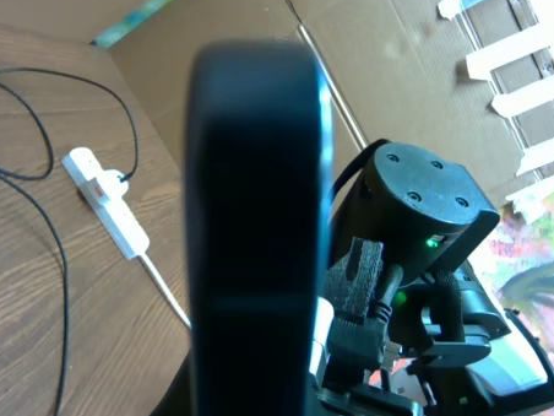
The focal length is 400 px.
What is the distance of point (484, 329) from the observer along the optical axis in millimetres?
268

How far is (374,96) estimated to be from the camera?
0.937 meters

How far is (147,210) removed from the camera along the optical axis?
0.806 m

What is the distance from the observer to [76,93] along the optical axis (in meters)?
0.767

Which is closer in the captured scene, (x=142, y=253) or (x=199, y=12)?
(x=142, y=253)

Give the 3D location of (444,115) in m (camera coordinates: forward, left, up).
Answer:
(0.928, -0.378, 0.209)

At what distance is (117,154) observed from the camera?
2.624ft

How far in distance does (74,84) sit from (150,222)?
320 millimetres

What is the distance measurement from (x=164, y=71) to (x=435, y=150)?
0.691 meters

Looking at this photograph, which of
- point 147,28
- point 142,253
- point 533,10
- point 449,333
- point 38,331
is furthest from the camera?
point 147,28

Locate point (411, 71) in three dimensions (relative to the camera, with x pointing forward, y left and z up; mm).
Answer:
(912, -300, 306)

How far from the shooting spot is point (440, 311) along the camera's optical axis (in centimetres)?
24.5

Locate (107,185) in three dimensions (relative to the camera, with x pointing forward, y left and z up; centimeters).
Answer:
(62.8, 27.6, 3.6)

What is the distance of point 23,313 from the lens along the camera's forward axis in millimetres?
453

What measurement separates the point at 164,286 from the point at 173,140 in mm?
456

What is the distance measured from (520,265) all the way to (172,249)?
83.4 cm

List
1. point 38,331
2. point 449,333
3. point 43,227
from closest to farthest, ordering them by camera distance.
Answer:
1. point 449,333
2. point 38,331
3. point 43,227

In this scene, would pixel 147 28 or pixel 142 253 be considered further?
pixel 147 28

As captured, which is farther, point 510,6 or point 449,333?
point 510,6

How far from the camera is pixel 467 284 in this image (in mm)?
264

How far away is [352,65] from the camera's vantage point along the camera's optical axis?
92.6 centimetres

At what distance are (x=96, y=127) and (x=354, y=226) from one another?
717 millimetres

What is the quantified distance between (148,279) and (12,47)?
46.9 cm
